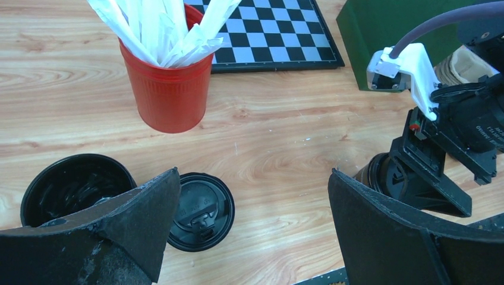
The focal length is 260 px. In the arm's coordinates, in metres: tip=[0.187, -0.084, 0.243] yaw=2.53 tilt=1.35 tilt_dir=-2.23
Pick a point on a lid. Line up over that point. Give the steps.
Lid: at (204, 219)
Going straight down, the gripper lands at: (219, 224)
Error right in the picture: about -0.018 m
Error up in the picture: about 0.005 m
Picture right, in the arm's axes = (cos(yaw), sin(yaw)) = (cos(2.53), sin(2.53)) = (-0.819, 0.574)
Picture up, in the arm's axes = (-sin(yaw), cos(yaw)) = (-0.574, -0.819)
Move = error right * picture right + error up * picture up = -0.018 * (-0.819, 0.574) + 0.005 * (-0.574, -0.819) = (0.012, -0.014) m
Target = tip + move = (0.187, -0.084) + (0.012, -0.014) = (0.199, -0.098) m
Length of the move = sqrt(0.012^2 + (-0.014)^2) = 0.018 m
Lined up to begin with (within 0.02 m)? 0.018 < 0.02, so yes
